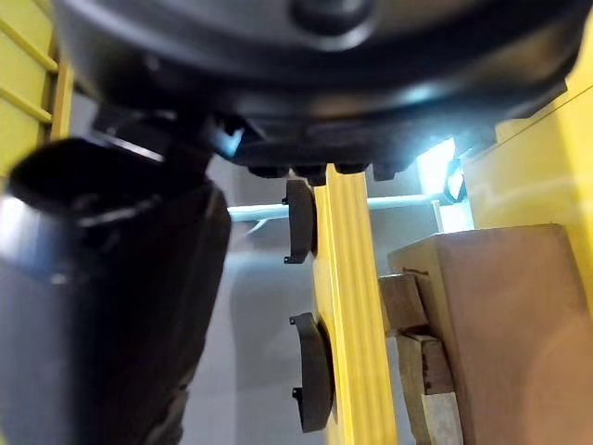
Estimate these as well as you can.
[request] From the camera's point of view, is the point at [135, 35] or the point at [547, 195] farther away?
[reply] The point at [547, 195] sits farther back.
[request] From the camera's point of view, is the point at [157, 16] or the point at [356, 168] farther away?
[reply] The point at [356, 168] sits farther back.
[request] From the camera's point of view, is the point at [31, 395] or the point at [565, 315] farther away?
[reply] The point at [565, 315] sits farther back.
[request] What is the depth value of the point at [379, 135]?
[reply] Estimated at 6.7 centimeters.
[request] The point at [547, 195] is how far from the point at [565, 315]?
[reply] Close to 25.6 centimeters.
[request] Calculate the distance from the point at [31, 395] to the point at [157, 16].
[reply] Just about 6.4 centimeters.
